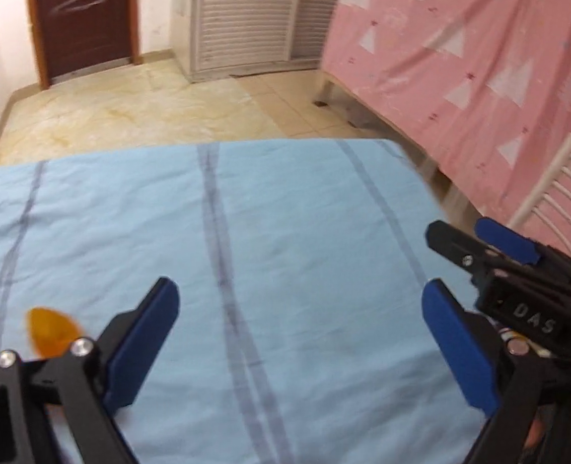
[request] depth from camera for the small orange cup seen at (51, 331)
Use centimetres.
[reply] I'd say 16.2 centimetres.
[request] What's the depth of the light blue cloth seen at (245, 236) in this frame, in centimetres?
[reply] 26.1 centimetres, roughly.
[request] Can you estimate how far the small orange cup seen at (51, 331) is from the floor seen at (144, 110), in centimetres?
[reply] Roughly 183.1 centimetres.
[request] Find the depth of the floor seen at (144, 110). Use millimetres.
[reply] Around 1652 millimetres.
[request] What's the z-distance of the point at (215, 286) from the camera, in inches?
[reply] About 9.0 inches from the camera.
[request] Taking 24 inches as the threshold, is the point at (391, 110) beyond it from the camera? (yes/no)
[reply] yes
